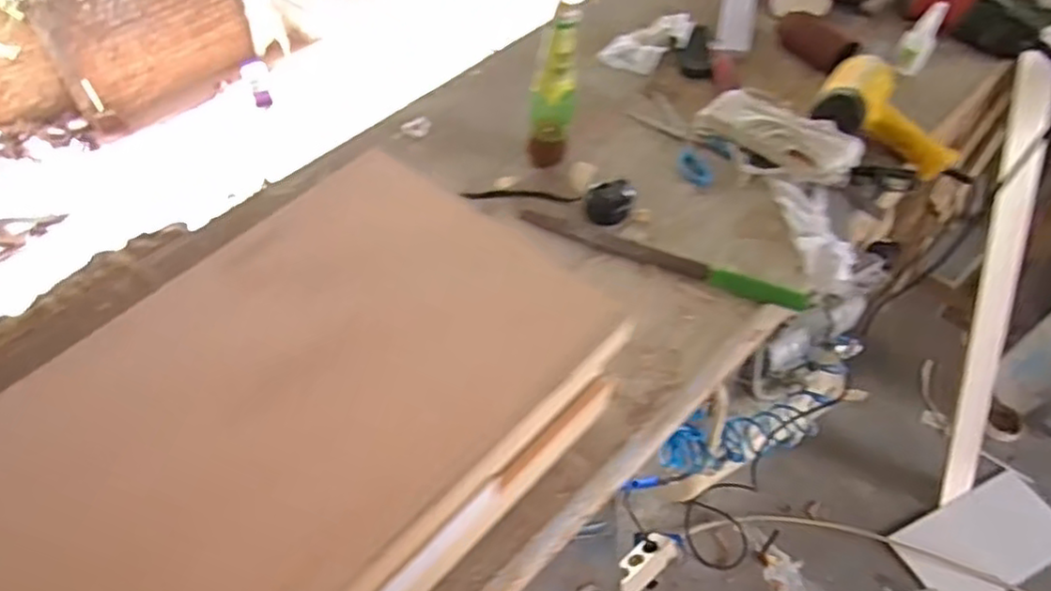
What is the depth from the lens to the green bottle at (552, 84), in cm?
83.9
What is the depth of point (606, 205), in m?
0.84
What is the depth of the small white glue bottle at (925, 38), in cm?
95.6
